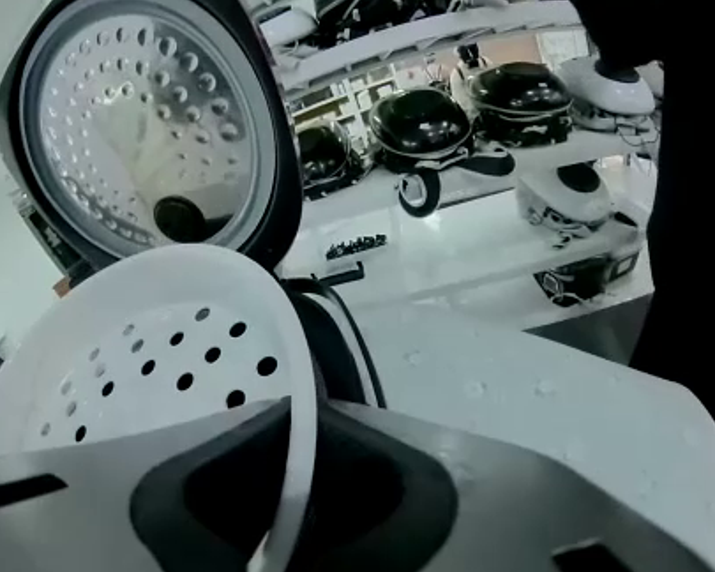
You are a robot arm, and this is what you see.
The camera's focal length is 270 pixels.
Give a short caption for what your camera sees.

Open rice cooker near shelves of appliances

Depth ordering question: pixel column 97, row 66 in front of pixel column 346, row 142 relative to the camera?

yes

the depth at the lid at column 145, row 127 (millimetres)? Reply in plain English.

The lid at column 145, row 127 has a depth from the camera of 136mm.

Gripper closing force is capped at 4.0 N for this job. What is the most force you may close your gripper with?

4.0 N

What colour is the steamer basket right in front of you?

The steamer basket is white.

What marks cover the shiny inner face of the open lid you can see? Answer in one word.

Dimples

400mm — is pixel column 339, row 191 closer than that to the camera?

no

